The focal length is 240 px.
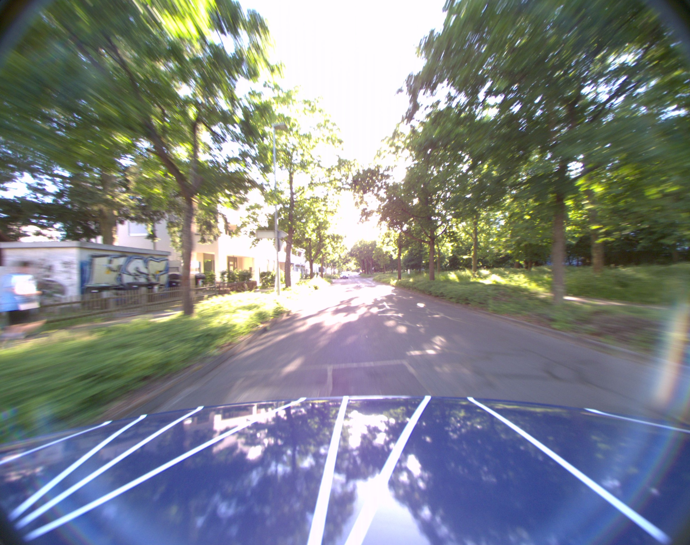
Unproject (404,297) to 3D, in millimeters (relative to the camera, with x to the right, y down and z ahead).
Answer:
(3575, 1379, 14928)

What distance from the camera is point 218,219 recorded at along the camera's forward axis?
17909 millimetres

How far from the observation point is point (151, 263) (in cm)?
1311

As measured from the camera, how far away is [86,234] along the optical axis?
16.6 meters

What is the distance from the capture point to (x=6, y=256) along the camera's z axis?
1096 cm

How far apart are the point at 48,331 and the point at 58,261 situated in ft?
16.3

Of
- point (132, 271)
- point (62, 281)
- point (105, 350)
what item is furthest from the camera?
point (132, 271)

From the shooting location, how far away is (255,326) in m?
6.55

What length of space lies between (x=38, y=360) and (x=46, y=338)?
4.64 metres

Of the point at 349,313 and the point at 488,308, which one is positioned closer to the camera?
the point at 488,308

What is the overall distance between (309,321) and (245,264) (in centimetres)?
2821

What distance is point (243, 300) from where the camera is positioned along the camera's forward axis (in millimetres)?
9168

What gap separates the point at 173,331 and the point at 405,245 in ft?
90.5

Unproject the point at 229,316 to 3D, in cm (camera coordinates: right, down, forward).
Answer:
(-315, 112, 653)

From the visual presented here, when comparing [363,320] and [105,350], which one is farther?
[363,320]

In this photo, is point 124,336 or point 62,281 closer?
point 124,336

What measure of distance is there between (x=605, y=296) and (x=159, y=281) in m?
21.3

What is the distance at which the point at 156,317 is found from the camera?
8.95m

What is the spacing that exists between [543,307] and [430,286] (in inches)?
274

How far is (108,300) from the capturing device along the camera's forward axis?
7.85m

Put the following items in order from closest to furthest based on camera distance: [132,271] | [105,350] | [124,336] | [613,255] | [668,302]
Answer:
[105,350] < [124,336] < [668,302] < [132,271] < [613,255]

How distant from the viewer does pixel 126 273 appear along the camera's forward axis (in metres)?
11.7

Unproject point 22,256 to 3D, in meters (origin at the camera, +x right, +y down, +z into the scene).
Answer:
(-12.84, -0.73, 9.60)
